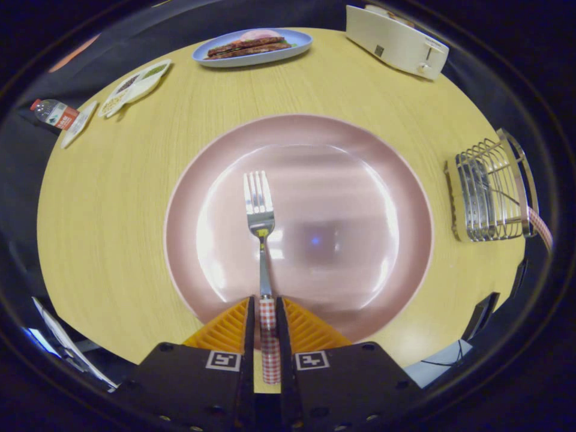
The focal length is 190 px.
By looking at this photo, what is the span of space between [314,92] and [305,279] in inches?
8.64

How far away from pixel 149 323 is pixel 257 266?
0.142 metres

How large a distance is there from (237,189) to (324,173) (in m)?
0.069

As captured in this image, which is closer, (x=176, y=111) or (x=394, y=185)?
(x=394, y=185)

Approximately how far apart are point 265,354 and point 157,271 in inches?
4.77

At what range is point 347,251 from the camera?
5.36 inches

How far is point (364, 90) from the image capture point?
0.588ft

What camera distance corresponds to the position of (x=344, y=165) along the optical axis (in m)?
0.148

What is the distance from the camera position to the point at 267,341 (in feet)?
0.338

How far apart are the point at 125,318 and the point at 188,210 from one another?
175 millimetres

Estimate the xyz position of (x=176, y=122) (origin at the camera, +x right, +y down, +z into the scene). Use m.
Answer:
(-0.125, -0.126, 0.170)

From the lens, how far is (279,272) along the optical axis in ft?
0.437

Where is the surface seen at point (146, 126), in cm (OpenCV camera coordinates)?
(-17.7, -13.5, 17.1)

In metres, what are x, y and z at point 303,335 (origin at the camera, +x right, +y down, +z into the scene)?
(0.010, 0.074, 0.085)

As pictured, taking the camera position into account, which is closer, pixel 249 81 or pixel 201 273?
pixel 201 273

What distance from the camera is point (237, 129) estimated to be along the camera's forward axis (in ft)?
0.434

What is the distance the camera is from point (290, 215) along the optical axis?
142 millimetres

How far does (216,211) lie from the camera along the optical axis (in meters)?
0.141

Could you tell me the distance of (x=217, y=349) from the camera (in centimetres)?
6.7

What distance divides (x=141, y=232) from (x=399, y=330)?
0.266 meters

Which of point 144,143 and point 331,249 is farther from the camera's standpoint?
point 144,143
